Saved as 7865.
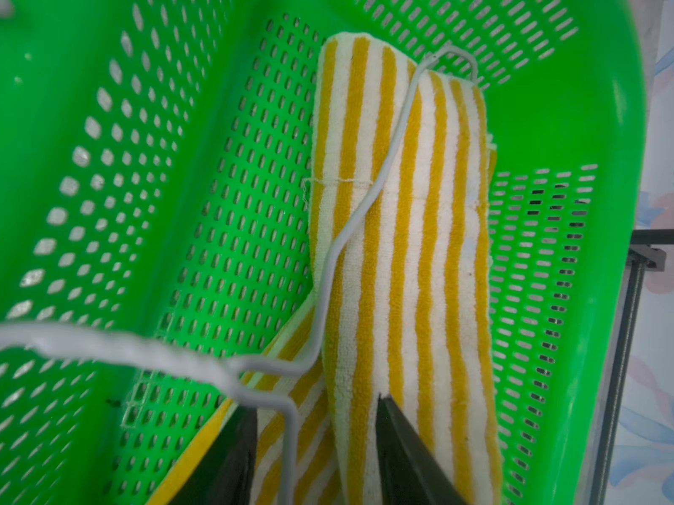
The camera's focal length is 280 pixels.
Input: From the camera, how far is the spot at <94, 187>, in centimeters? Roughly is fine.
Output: 8 cm
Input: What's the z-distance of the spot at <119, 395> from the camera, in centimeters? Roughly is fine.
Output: 13 cm
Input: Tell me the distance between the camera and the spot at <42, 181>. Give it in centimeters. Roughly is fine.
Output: 6 cm
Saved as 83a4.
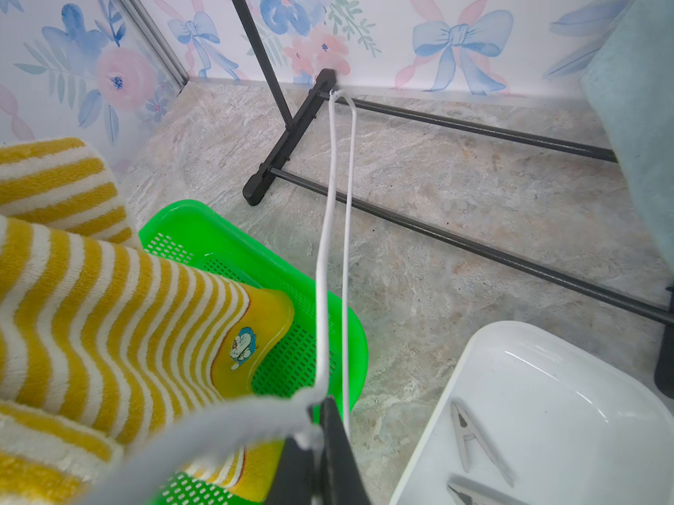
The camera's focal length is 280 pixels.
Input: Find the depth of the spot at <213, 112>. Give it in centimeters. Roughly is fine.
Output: 65 cm
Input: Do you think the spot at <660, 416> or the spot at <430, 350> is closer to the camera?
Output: The spot at <660, 416>
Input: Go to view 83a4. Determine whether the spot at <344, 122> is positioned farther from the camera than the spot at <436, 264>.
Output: Yes
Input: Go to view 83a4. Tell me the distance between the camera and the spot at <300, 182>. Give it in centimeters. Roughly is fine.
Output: 49 cm
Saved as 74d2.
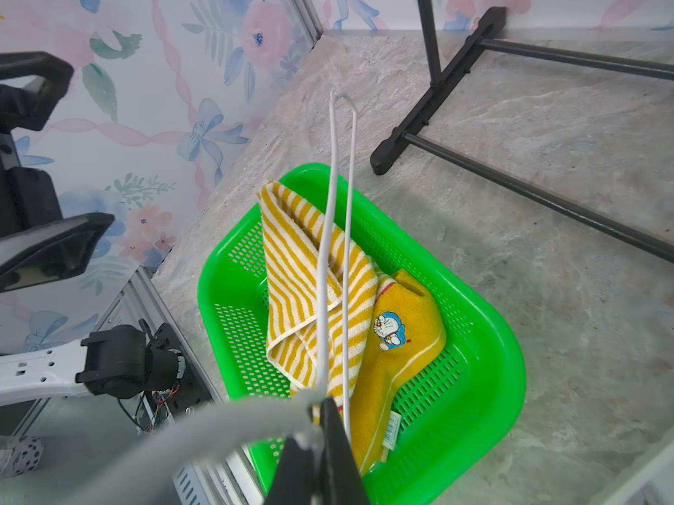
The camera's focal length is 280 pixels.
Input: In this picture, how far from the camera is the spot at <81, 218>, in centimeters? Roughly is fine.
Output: 14 cm
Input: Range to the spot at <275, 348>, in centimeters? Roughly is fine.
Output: 37 cm
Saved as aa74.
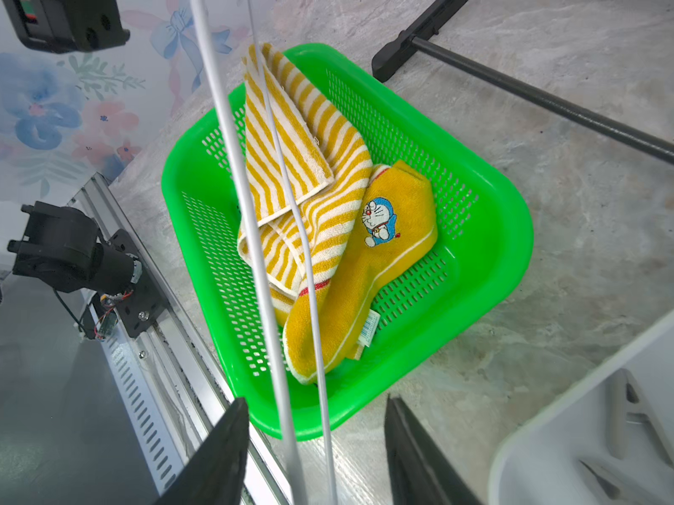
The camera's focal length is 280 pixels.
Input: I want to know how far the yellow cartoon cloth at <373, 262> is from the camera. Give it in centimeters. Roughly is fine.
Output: 30 cm
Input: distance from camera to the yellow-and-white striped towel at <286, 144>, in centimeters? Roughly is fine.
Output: 29 cm
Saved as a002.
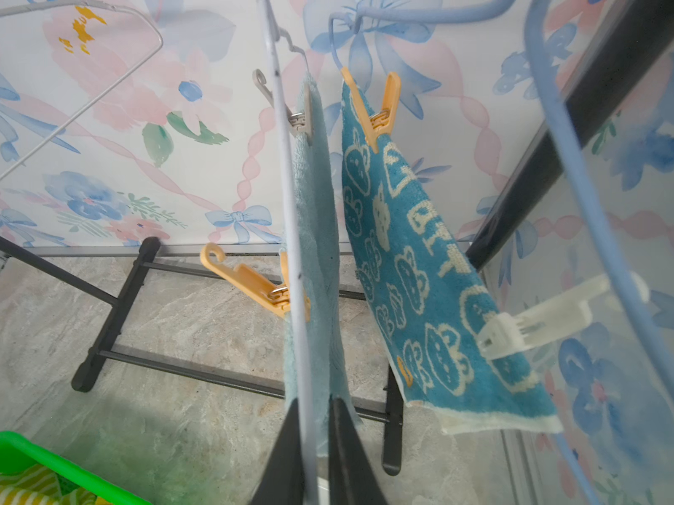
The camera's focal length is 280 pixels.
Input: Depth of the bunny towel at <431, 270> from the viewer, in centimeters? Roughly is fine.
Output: 18 cm
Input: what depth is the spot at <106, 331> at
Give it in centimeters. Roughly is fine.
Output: 55 cm
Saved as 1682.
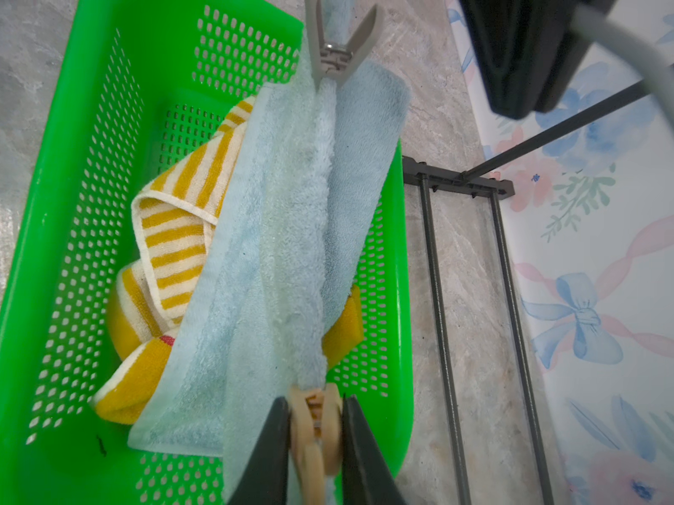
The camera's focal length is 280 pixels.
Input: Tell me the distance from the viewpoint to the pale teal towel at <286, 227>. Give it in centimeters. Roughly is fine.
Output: 13 cm
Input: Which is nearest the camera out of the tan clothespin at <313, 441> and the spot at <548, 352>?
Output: The tan clothespin at <313, 441>
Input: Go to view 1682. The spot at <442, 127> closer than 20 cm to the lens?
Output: No
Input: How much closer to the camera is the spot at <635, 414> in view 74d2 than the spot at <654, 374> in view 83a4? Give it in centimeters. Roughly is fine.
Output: 5 cm
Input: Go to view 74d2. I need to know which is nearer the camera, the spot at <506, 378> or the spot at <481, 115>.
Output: The spot at <506, 378>
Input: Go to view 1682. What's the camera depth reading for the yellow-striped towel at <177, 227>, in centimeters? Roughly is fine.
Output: 22 cm
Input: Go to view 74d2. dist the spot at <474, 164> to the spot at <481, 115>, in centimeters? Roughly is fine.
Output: 10 cm
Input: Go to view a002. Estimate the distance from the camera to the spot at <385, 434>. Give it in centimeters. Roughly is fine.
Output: 44 cm
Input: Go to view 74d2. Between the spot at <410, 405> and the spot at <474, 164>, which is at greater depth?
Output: The spot at <474, 164>
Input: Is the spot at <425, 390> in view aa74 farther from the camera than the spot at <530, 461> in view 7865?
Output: Yes
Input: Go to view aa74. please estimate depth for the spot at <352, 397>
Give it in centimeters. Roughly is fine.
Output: 20 cm
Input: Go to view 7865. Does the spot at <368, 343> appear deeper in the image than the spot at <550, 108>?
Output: No
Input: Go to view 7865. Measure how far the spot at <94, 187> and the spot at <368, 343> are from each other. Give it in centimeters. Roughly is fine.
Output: 11 cm
